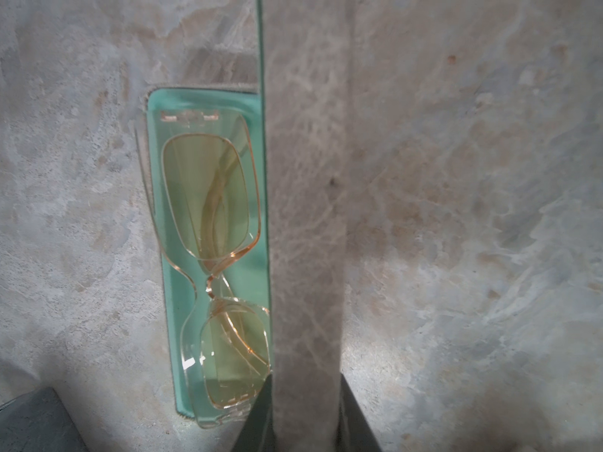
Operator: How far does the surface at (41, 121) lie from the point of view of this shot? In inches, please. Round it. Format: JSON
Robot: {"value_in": 7}
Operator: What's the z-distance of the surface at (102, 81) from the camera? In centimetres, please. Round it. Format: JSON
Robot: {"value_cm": 16}
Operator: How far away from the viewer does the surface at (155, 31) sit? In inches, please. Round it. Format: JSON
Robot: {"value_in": 6}
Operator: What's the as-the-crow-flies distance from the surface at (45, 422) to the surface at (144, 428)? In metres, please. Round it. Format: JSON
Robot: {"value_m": 0.08}
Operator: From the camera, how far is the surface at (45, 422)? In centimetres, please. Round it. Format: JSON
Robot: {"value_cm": 20}
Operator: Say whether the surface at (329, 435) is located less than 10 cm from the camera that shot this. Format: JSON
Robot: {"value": true}
